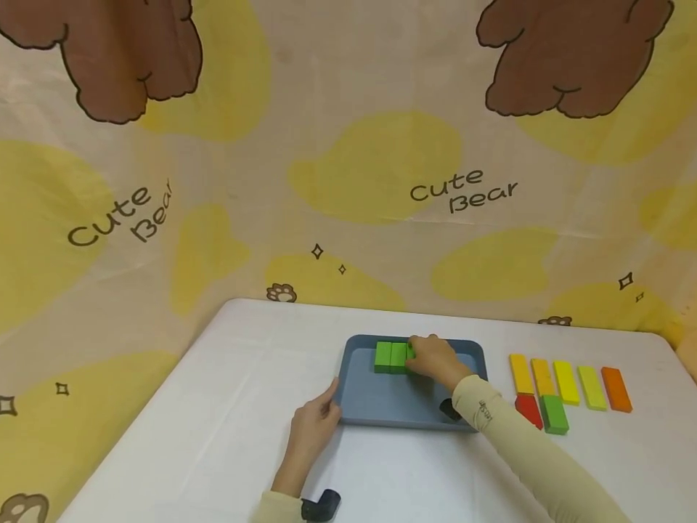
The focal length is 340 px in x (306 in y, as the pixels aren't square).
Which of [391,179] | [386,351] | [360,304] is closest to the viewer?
[391,179]

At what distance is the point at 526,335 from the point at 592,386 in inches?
6.23

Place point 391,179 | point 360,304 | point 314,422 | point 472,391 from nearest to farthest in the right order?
1. point 472,391
2. point 314,422
3. point 391,179
4. point 360,304

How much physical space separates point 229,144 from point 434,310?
0.55 metres

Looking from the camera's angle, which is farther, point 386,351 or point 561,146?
point 386,351

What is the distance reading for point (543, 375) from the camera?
0.62m

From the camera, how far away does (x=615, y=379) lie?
1.930 ft

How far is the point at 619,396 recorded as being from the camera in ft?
1.85

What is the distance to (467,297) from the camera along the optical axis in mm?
717

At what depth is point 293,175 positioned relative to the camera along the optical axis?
63.6 cm

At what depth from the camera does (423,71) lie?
0.47 meters

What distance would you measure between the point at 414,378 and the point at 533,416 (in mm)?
212

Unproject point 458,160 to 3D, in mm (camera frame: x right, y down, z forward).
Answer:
(181, -185, 549)

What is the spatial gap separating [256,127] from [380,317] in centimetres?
50.1

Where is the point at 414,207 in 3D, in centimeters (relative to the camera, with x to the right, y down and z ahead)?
(12.2, -11.1, 61.7)

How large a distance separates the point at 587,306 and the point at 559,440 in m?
0.31

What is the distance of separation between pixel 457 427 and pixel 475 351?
0.557 feet

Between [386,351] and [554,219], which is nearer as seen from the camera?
[554,219]

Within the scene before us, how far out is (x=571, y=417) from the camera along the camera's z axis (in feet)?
1.80

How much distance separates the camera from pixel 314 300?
2.779 feet

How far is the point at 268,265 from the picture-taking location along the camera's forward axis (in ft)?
2.62

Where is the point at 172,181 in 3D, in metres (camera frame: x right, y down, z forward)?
(-0.289, -0.147, 0.612)

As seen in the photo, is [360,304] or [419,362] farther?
[360,304]
